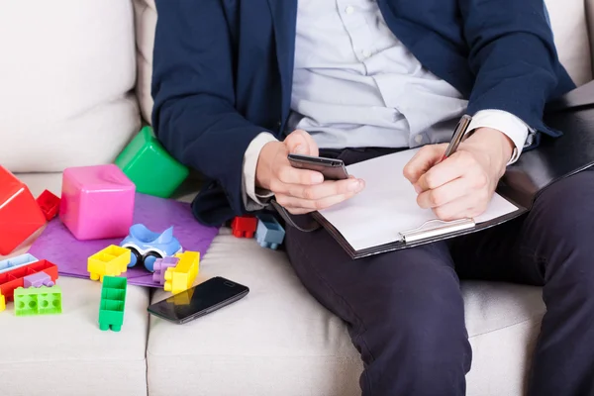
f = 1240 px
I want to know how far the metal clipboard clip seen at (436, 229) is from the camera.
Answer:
1.6 m
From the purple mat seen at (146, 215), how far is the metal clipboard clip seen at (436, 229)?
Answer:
0.5 m
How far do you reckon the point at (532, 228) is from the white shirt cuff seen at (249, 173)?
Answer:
0.4 m
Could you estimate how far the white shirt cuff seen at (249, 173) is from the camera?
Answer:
1.8 m
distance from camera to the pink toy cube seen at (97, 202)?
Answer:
1.9 m
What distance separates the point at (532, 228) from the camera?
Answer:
1.7 m
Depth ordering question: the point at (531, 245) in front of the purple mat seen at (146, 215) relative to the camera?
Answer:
yes
